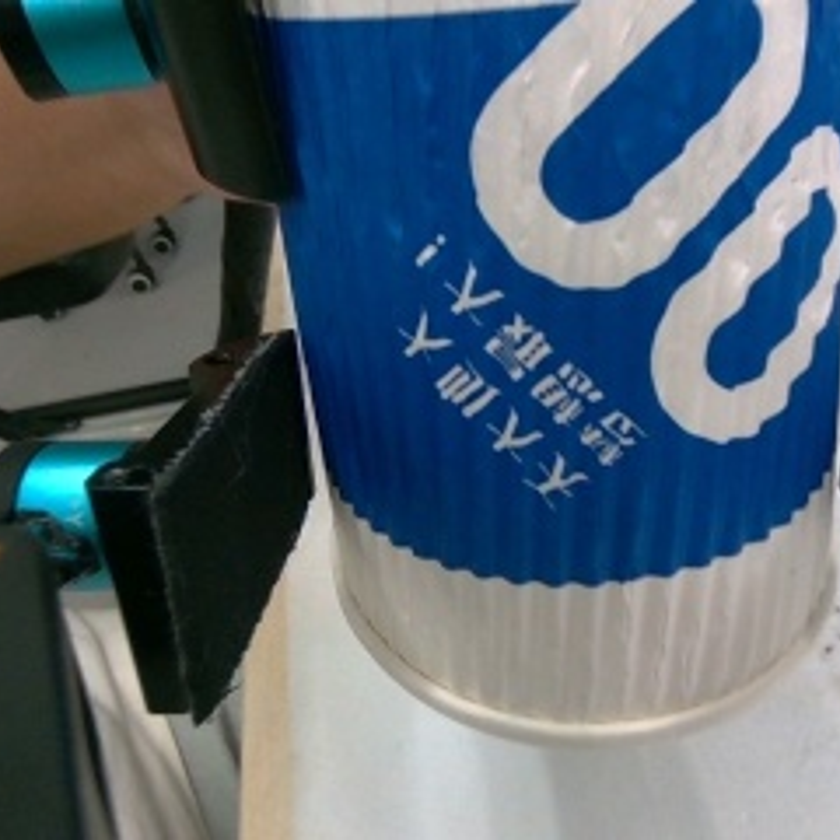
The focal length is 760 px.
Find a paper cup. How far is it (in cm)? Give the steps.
Position in the image: (565, 215)
Endpoints: (309, 371), (838, 371)
Size in the image = 838 - 309 = 529 px
True size: about 6.2 cm
Distance = focal length * true size / size in the image = 760 * 6.2 / 529 = 8.9 cm
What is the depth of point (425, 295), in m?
0.09
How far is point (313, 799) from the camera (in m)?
0.19
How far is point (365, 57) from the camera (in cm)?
7.9
